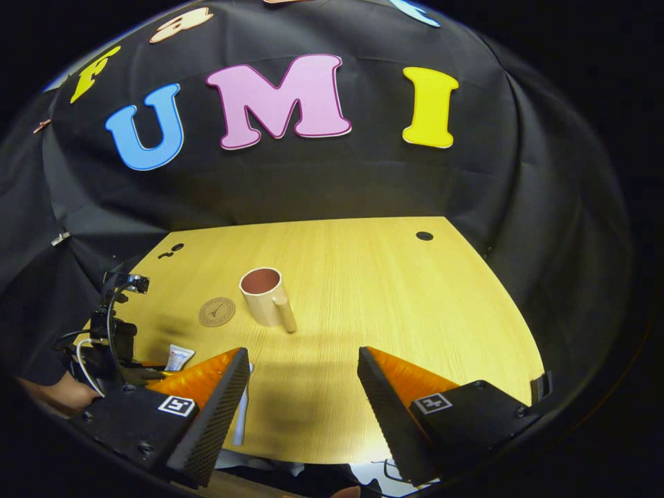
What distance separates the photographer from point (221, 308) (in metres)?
0.41

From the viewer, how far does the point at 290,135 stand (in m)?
0.53

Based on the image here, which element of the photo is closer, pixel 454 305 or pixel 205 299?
pixel 454 305

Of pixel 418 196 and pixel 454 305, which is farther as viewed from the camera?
pixel 418 196

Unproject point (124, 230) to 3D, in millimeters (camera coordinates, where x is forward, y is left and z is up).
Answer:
(643, 867, 101)

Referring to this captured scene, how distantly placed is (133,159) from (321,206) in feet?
2.29

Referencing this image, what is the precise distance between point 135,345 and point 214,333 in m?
0.21

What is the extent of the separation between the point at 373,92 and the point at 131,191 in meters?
0.90

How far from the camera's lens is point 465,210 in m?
0.69

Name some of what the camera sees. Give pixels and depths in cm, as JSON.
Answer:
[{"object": "cup", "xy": [265, 297], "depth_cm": 32.9}, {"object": "coaster", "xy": [218, 312], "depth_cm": 40.5}, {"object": "toothpaste tube", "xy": [178, 357], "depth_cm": 29.2}]

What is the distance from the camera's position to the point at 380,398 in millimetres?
90

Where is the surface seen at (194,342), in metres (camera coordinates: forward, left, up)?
(0.330, 0.255, -0.202)

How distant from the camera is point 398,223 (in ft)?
2.31

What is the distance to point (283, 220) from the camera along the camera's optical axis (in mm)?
733

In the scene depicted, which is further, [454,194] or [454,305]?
[454,194]

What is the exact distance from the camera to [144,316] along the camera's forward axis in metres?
0.37

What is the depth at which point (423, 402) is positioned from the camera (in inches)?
2.62

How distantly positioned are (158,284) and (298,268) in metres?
0.41
